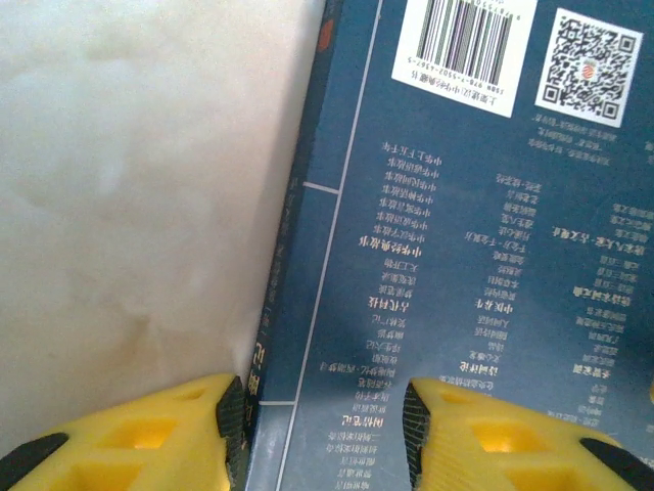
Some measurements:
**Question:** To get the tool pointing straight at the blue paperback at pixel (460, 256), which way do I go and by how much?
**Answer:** Right 1.3 inches; up 1.1 inches

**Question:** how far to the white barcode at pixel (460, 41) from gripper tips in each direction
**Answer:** Right 1.2 inches; up 2.9 inches; forward 1.3 inches

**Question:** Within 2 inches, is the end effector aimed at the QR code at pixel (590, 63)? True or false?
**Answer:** False

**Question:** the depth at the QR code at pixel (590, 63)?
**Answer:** 3.9 inches

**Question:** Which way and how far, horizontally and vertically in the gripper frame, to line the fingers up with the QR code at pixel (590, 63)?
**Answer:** Right 2.6 inches; up 2.8 inches

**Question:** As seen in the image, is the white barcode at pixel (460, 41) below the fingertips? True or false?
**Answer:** False

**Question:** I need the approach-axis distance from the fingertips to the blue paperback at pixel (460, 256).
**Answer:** 0.6 inches

